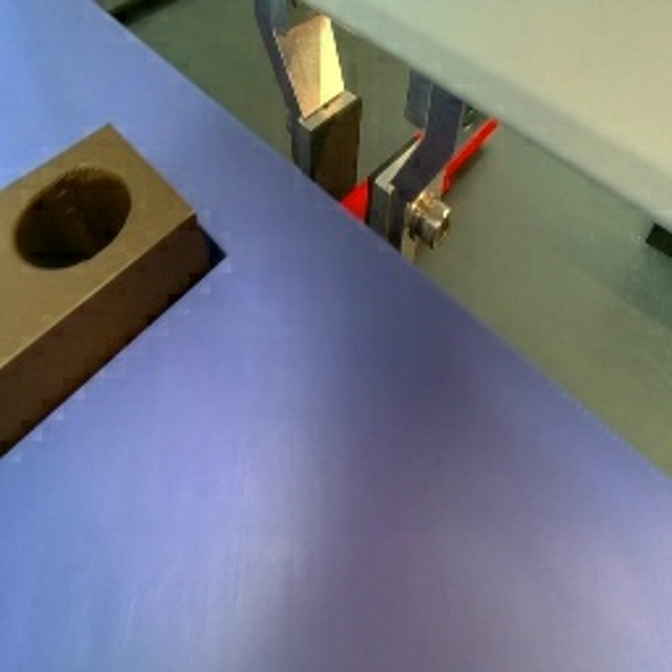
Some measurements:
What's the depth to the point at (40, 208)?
Around 2.9 in.

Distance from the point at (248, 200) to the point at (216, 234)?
Around 0.4 in.

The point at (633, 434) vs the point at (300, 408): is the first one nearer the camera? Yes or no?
No.

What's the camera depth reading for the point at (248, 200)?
Around 3.4 in.

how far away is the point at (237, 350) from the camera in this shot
Around 2.7 in.

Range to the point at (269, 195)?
Around 3.4 in.

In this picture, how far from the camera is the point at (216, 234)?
Around 3.2 in.

